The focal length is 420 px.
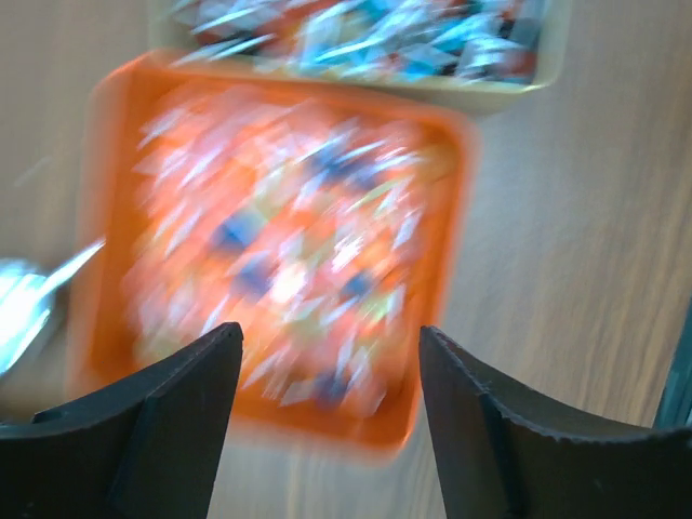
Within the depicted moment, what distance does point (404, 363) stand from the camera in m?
0.27

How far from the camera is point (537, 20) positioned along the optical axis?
236mm

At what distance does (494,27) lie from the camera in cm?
23.6

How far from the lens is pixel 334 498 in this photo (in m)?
0.29

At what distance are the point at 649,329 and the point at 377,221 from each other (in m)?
0.19

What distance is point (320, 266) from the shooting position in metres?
0.26

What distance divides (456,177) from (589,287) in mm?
115

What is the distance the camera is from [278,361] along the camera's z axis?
273 mm

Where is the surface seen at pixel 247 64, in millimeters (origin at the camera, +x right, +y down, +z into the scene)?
(-61, -114, 241)

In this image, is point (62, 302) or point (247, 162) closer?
point (247, 162)

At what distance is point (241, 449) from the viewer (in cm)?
28.9

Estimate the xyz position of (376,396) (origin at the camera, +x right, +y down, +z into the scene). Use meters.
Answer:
(0.015, 0.086, 0.272)

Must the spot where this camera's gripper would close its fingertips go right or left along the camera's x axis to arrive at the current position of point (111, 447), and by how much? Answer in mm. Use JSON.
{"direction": "left", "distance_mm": 30}

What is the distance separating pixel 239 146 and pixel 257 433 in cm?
18.9

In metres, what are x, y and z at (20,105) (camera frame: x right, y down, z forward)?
(-0.207, -0.098, 0.259)

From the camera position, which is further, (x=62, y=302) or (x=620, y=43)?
(x=62, y=302)

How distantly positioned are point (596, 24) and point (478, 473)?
0.913 ft

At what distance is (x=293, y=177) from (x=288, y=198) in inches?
0.50

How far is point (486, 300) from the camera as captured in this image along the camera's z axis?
0.27 m

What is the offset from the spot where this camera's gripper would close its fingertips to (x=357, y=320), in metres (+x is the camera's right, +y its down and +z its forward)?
(0.011, 0.012, 0.118)

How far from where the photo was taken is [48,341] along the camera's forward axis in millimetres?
279

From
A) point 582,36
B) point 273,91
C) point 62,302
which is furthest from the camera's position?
point 62,302

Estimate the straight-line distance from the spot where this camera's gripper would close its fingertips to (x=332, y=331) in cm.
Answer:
12.1

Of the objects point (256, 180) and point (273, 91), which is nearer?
point (273, 91)

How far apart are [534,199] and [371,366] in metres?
0.15

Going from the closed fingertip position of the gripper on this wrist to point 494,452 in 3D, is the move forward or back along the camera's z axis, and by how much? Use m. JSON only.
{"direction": "back", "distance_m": 0.074}

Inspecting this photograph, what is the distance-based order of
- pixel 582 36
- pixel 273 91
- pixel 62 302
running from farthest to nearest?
pixel 62 302 → pixel 582 36 → pixel 273 91
